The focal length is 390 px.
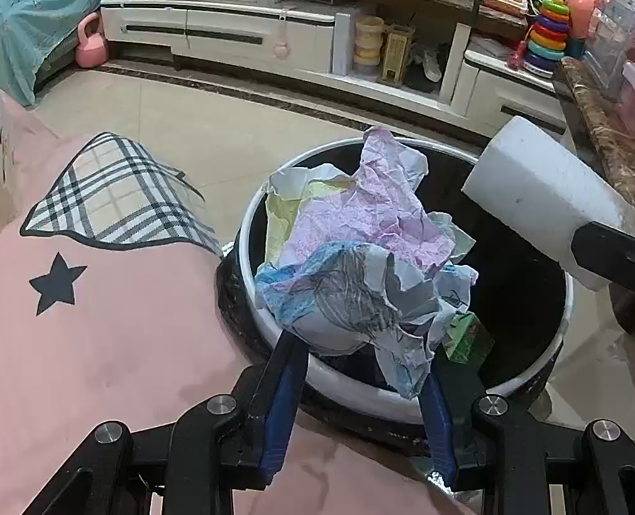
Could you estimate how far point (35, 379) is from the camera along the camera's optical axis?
6.91 inches

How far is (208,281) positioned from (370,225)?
0.144 metres

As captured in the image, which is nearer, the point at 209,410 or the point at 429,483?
the point at 209,410

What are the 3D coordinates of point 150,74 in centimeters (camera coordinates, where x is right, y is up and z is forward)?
(-72.4, 75.5, 140.2)

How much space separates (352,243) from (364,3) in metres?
1.277

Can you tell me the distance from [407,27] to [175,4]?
0.875 meters

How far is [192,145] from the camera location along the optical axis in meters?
1.118

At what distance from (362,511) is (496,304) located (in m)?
0.190

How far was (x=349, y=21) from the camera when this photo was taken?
1032mm

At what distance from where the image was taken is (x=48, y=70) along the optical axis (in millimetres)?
1281

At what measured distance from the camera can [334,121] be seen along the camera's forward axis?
1.207 m

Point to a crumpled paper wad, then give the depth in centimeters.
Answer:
(362,257), 8.6 centimeters

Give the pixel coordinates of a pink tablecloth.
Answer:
[29,357]

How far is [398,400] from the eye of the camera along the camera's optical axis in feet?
0.514

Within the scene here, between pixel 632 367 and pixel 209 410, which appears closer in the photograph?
pixel 209 410

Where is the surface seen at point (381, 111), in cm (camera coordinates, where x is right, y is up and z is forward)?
(20.5, 48.2, 120.5)

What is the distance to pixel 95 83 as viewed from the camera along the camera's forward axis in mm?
1382

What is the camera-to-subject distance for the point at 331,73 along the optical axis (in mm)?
1176

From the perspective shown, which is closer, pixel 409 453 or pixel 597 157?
pixel 409 453

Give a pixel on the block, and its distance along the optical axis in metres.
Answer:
(544, 200), 0.132 metres

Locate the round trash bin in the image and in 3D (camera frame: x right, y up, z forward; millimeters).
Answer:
(554, 345), at (120, -47, 170)
